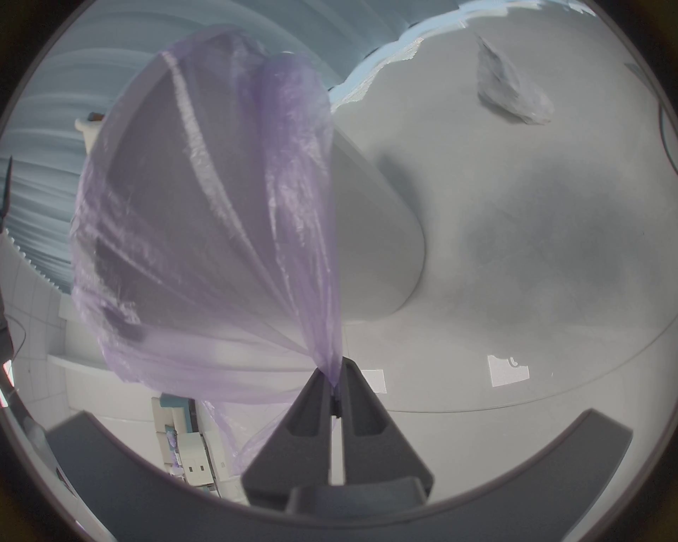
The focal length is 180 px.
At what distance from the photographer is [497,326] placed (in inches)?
5.21

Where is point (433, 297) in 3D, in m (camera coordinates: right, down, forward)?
(0.103, 0.029, 0.186)

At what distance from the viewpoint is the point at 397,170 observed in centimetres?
25.1

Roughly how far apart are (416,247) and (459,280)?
0.057 meters

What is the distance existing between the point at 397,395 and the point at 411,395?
0.061ft

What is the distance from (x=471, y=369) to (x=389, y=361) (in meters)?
0.096

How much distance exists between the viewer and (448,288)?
0.176m

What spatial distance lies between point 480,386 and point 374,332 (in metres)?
0.138

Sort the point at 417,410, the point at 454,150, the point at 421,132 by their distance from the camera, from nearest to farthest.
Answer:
the point at 417,410 < the point at 454,150 < the point at 421,132

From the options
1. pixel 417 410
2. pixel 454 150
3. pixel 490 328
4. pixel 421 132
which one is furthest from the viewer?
pixel 421 132

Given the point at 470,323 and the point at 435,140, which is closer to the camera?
the point at 470,323

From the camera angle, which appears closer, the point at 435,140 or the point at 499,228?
the point at 499,228

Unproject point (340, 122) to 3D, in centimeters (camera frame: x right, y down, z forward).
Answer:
(0.4, -39.6, 40.7)

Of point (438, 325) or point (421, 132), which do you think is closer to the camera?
point (438, 325)

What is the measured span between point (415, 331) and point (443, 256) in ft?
0.294

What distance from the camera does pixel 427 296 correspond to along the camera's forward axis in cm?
19.1

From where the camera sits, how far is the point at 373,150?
0.298m

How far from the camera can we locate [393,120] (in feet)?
0.900

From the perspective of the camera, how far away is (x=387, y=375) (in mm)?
203

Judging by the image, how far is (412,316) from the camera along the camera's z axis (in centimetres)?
19.9

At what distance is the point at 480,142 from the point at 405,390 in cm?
31.3

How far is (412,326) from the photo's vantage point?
0.641 ft

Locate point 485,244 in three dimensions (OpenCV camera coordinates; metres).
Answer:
(0.148, -0.028, 0.154)
